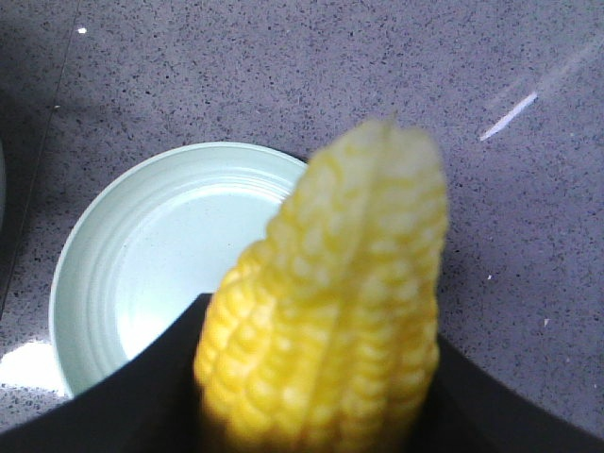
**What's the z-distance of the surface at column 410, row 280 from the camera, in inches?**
3.0 in

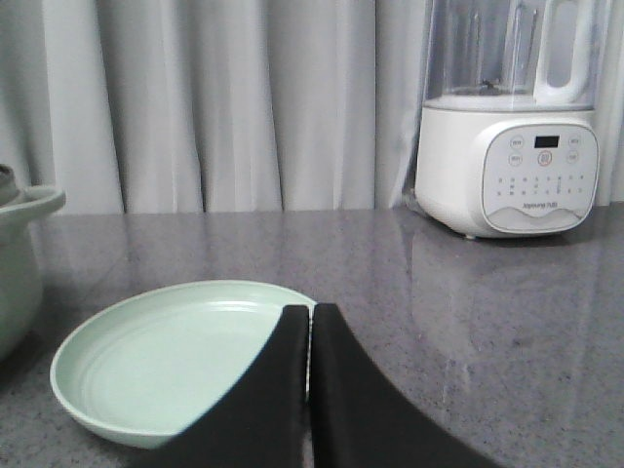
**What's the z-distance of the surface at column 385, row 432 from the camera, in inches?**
2.6 in

